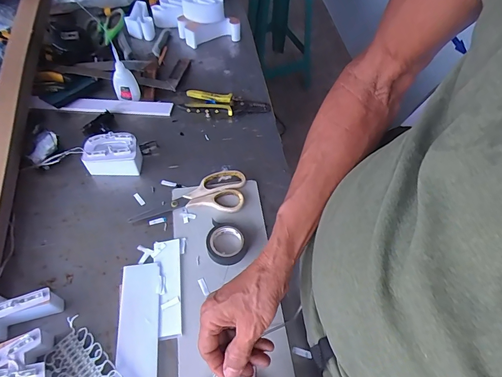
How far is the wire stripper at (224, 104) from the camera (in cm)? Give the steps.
Edge pixels: (184, 103), (270, 111)
Actual span ≈ 16.9 cm
Apparent span = √((270 - 184)² + (111 - 103)²) = 86 px
Focal length ≈ 340 px
Depth = focal length · actual span / apparent span = 340 · 16.9 / 86 = 66.8 cm
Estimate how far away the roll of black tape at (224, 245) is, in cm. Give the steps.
Edge pixels: (226, 223), (226, 265)
Actual span ≈ 6.2 cm
Apparent span = 265 - 223 = 42 px
Depth = focal length · actual span / apparent span = 340 · 6.2 / 42 = 50.2 cm
